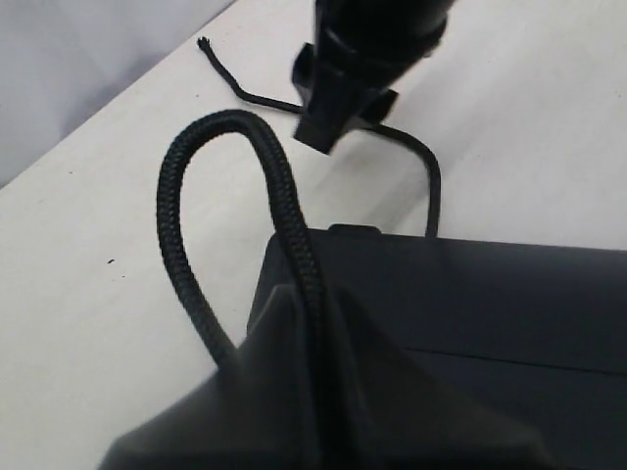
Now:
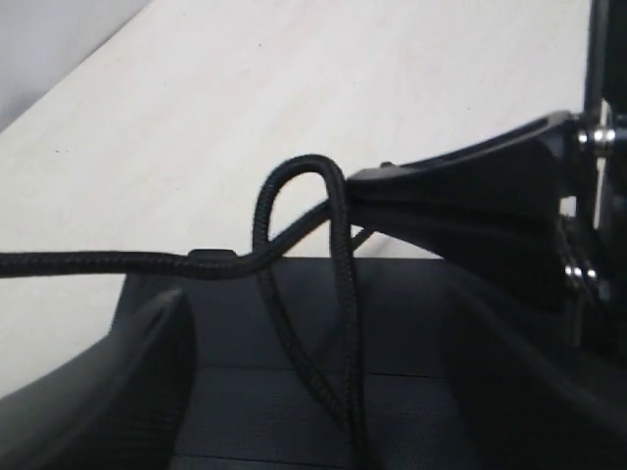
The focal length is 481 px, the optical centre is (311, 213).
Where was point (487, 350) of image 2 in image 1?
on the gripper
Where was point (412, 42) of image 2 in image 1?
[553, 19]
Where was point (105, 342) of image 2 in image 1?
on the gripper
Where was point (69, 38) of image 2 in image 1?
[189, 0]
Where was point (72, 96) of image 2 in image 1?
[190, 58]
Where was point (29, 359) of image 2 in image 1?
[155, 308]
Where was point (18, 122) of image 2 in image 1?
[136, 80]
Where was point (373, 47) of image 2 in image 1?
[508, 22]
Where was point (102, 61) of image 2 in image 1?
[218, 25]
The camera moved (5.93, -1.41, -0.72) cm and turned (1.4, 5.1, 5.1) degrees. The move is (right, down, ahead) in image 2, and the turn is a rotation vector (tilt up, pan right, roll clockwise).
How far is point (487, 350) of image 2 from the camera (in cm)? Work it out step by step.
Same point in image 1: it moves with the camera, so can't triangulate
Estimated depth ≈ 9.1 cm
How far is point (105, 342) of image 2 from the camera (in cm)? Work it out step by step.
Same point in image 1: it moves with the camera, so can't triangulate
Estimated depth ≈ 9.0 cm
